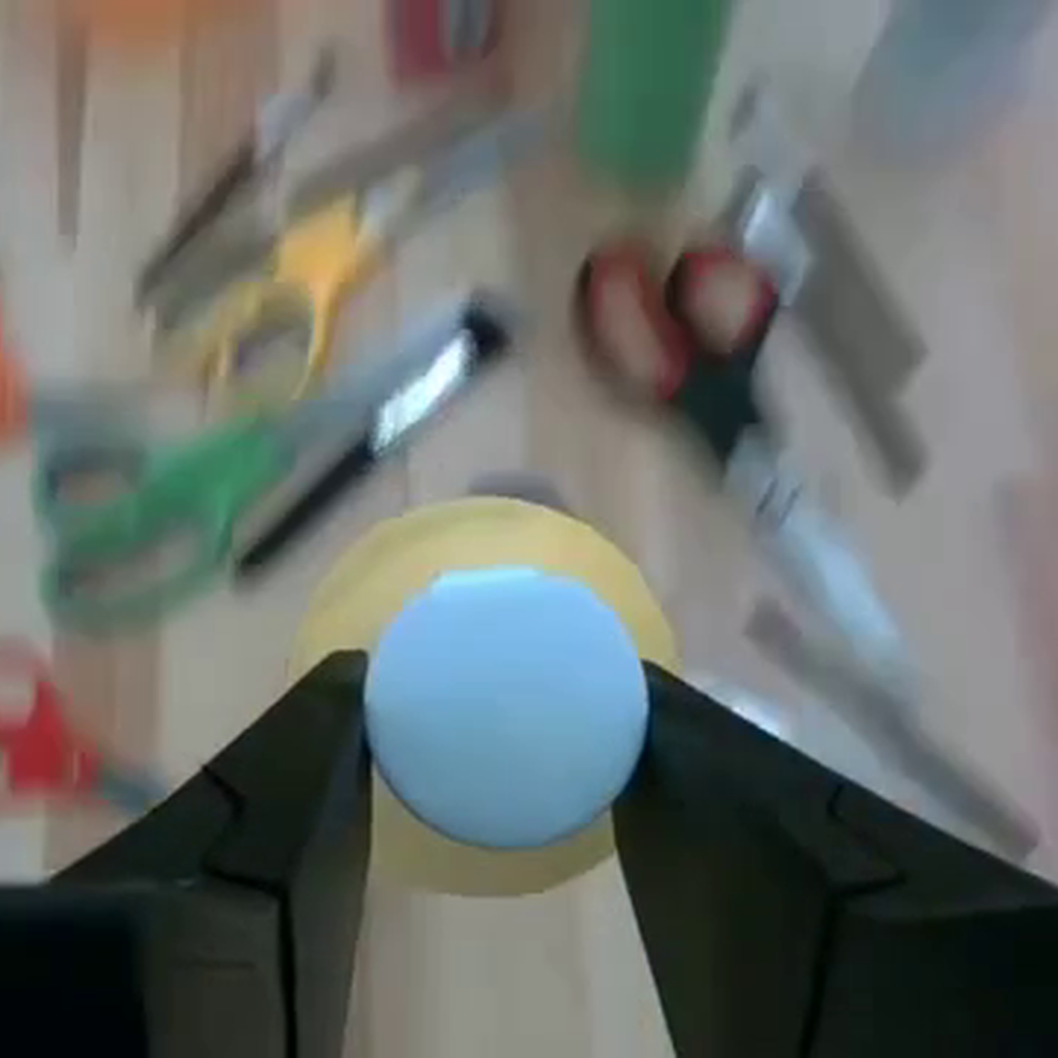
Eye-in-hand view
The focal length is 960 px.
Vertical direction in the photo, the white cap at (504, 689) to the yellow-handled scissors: up.
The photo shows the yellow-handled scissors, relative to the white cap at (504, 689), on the left.
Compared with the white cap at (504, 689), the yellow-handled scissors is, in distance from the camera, farther.
